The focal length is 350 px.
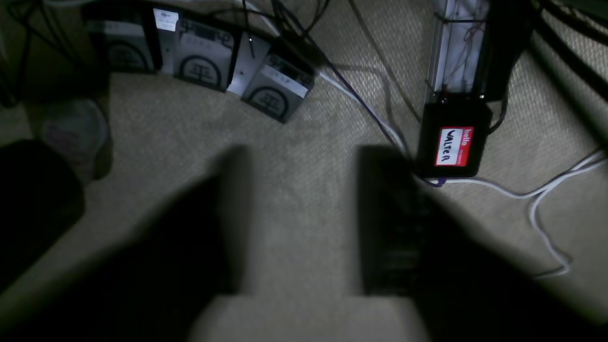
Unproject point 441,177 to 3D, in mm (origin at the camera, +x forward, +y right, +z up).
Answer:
(603, 238, -12)

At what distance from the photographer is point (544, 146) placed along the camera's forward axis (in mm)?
686

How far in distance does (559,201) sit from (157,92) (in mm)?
858

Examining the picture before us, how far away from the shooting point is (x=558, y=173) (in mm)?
722

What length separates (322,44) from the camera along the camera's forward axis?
0.56m

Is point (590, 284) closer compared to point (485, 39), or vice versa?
point (485, 39)

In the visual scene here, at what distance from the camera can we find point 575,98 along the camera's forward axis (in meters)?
0.63

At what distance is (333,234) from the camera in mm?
810

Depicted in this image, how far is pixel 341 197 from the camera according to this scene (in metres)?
0.74

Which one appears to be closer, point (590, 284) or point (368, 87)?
point (368, 87)

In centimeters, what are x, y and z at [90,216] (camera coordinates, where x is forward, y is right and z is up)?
(81.4, -48.9, -10.3)

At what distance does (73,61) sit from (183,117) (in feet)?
0.63

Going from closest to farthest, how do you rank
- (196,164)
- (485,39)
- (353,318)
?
1. (485,39)
2. (196,164)
3. (353,318)

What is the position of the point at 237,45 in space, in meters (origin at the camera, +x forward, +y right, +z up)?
(0.544, -0.103, 0.194)

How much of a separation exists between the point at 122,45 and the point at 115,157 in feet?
0.82

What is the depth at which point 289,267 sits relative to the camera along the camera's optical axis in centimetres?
88.6

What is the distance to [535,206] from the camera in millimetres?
775

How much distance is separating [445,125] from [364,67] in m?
0.16

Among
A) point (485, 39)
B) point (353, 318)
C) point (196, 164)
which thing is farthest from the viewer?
point (353, 318)

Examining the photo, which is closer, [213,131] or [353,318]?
[213,131]

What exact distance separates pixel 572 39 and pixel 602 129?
20.7 centimetres

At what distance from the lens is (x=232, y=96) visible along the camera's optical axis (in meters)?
0.62

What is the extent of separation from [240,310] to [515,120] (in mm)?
840
